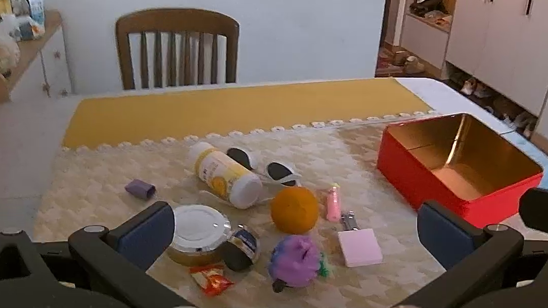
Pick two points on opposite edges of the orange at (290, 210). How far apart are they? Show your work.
Actual size ≈ 5.1 cm
Edge pixels: (270, 210), (318, 210)
Apparent size = 318 − 270 = 48 px
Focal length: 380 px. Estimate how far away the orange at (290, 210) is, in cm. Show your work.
Distance from the camera = focal length × actual size ÷ apparent size = 380 × 5.1 ÷ 48 = 40.4 cm
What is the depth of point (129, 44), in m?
1.222
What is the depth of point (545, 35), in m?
1.891
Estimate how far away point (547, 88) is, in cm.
193.9
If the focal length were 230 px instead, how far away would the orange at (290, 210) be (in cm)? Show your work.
Distance from the camera = focal length × actual size ÷ apparent size = 230 × 5.1 ÷ 48 = 24.4 cm
